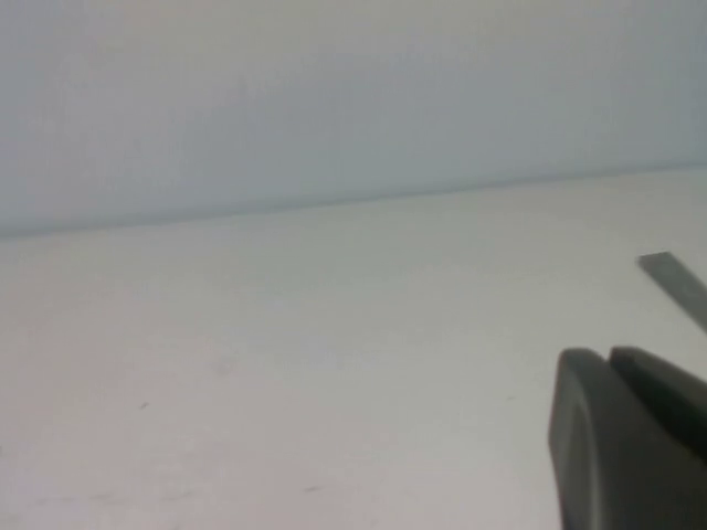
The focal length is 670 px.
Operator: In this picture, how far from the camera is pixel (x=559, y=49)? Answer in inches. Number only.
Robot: 25.9
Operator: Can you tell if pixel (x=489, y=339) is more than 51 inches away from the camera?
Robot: No
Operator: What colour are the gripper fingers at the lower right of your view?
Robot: They are dark grey, close to black.
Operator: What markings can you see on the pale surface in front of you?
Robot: It has a few small, faint smudges and specks, mostly towards the lower left.
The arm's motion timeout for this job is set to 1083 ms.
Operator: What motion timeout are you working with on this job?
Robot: 1083 ms
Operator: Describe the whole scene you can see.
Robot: I see a mostly empty, pale surface with a few faint smudges, meeting a plain bluish-grey area at the back. A thin grey strip lies at the right edge, and dark gripper fingers show in the lower right corner.
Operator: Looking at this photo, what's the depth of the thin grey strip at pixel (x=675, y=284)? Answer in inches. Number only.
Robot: 22.2
